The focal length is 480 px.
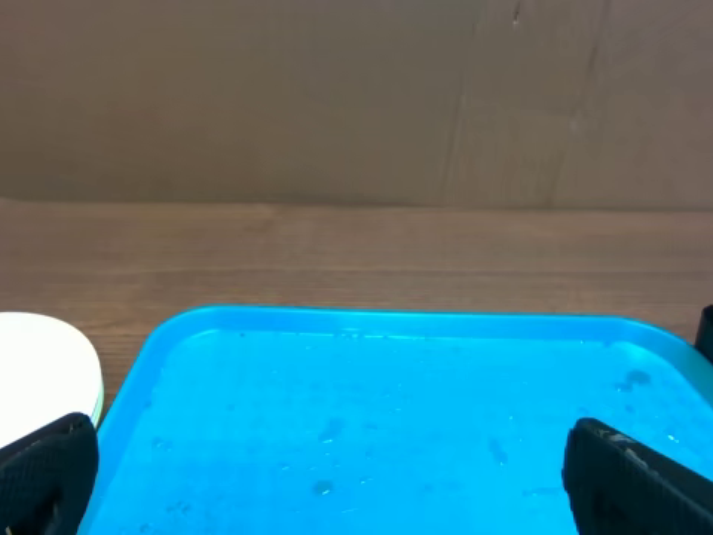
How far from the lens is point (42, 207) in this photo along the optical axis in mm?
575

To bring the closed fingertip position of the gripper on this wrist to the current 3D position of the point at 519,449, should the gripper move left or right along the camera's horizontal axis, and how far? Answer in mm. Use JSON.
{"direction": "right", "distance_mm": 104}

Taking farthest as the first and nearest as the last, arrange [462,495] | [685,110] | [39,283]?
[685,110] > [39,283] > [462,495]

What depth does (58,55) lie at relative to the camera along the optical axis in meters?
0.544

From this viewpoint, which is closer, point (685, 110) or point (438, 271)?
point (438, 271)

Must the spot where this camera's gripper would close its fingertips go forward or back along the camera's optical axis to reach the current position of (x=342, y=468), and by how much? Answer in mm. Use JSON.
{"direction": "forward", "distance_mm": 182}

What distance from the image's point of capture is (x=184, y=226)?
54.5cm

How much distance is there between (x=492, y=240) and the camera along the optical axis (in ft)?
1.817

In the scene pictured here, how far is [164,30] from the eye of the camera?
526mm

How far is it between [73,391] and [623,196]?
65.5 cm

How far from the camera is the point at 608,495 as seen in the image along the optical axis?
0.084 metres

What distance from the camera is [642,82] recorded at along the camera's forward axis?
22.25 inches

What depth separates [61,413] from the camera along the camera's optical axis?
0.285m

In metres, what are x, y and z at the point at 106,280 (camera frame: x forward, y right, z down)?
(0.440, -0.235, 0.012)

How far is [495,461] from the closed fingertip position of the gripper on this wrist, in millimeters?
227

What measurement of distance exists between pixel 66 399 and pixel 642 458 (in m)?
0.318

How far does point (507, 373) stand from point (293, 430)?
0.162 meters

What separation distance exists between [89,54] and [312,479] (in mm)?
540

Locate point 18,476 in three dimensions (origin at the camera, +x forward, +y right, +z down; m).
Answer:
(0.069, -0.051, 0.032)

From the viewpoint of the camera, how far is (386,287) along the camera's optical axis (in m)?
0.457

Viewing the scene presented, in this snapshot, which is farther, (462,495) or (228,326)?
(228,326)

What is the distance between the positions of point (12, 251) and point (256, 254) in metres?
0.252

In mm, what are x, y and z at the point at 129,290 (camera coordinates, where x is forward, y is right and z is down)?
(428, -206, 21)

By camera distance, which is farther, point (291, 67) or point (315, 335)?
point (291, 67)

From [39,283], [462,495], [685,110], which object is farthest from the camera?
[685,110]

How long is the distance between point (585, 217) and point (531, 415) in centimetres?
38.2

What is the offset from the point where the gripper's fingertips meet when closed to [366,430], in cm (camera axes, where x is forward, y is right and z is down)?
(20.8, 1.1, 6.8)
